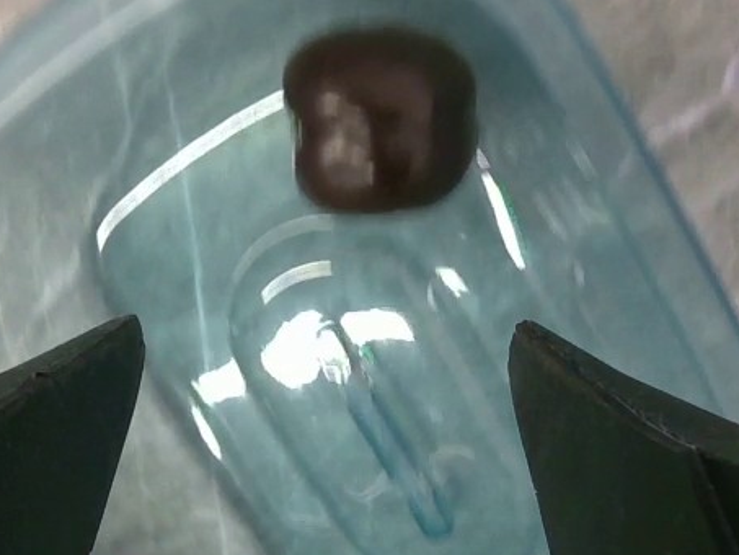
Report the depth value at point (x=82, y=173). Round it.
I'd say 0.27 m.
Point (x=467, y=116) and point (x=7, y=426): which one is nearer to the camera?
Point (x=7, y=426), I think.
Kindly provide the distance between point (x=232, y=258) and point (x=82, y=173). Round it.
Approximately 0.07 m.
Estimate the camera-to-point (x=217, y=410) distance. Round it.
It's roughly 0.29 m from the lens.
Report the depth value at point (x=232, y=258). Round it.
It's about 0.27 m away.
